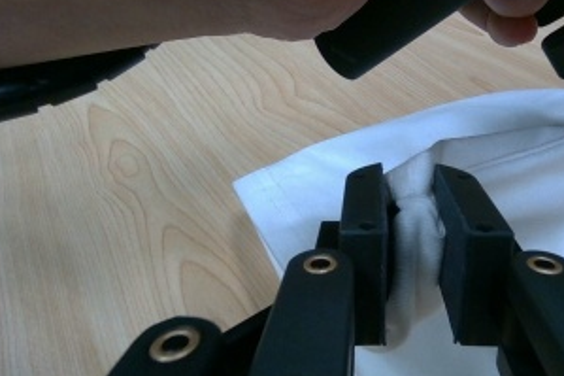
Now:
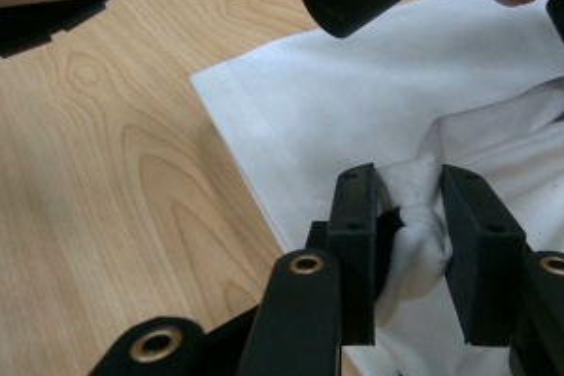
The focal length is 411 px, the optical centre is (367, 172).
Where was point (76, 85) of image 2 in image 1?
[117, 177]
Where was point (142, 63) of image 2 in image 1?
[181, 156]
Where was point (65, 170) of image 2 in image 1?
[106, 272]
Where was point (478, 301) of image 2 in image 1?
on the gripper
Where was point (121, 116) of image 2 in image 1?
[161, 214]
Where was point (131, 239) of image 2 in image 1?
hidden
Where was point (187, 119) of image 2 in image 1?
[226, 223]
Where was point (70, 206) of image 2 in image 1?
[111, 314]
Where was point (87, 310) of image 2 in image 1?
out of view
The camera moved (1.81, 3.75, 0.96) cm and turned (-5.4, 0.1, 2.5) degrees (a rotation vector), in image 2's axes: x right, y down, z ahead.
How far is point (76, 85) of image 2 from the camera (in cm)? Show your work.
In image 1: (117, 177)
Lens distortion: small
With the camera's turn undone = (117, 177) rotated by (5.4, -0.1, -2.5) degrees = (115, 149)
Parallax in y = 149 - 85 = 64 px
Pixels from centre = 149 - 172 = -23 px
Depth = (focal length · move down - pixels from centre · move ahead) / parallax = (411 · 3.75 - (-23) · 0.96) / 64 = (1541.25 - (-22.08)) / 64 = 1563.33 / 64 = 24.4 cm
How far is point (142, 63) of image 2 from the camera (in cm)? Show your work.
In image 1: (181, 156)
Lens distortion: small
With the camera's turn undone = (181, 156) rotated by (5.4, -0.1, -2.5) degrees = (177, 125)
Parallax in y = 125 - 63 = 62 px
Pixels from centre = 125 - 172 = -47 px
Depth = (focal length · move down - pixels from centre · move ahead) / parallax = (411 · 3.75 - (-47) · 0.96) / 62 = (1541.25 - (-45.12)) / 62 = 1586.37 / 62 = 25.6 cm
